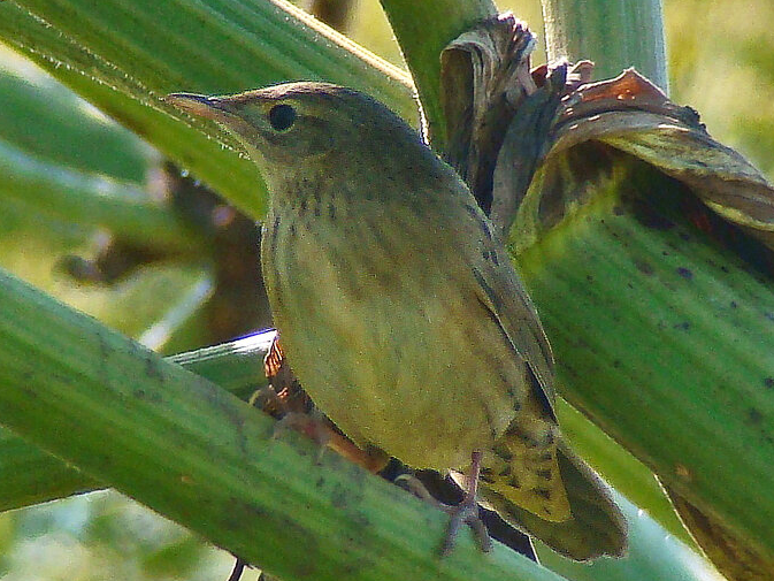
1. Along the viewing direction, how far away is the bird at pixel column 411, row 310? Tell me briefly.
Estimated at 15.3 inches.
